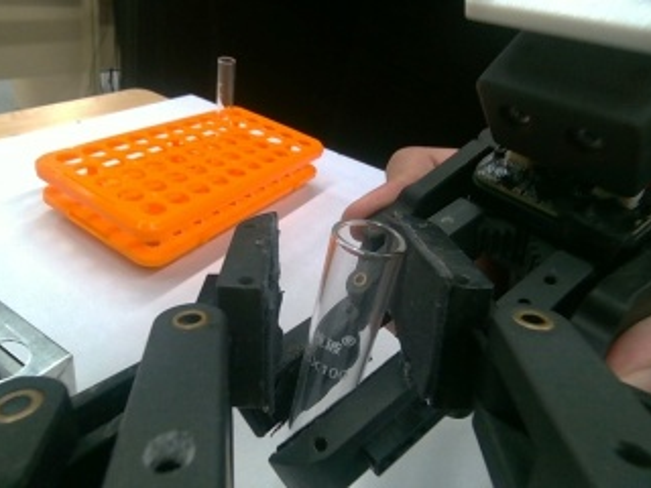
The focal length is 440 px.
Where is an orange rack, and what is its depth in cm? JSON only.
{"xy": [157, 186], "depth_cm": 32.9}
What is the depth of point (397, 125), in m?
1.09
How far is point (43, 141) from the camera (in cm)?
44.5
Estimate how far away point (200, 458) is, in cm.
4.9
